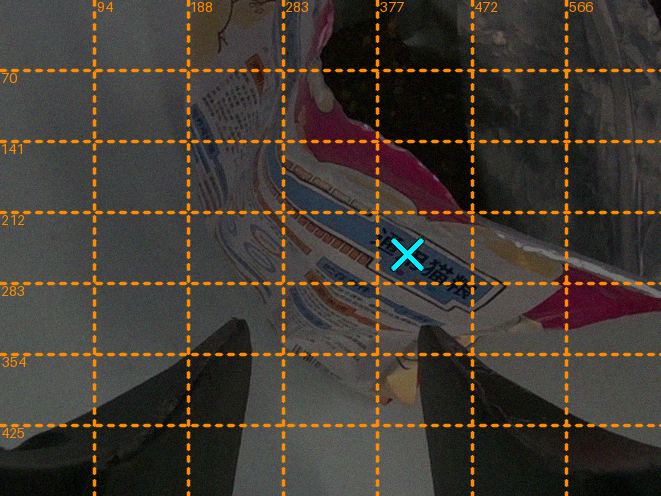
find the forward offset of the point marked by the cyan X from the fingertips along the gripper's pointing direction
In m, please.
0.070
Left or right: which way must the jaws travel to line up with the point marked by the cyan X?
right
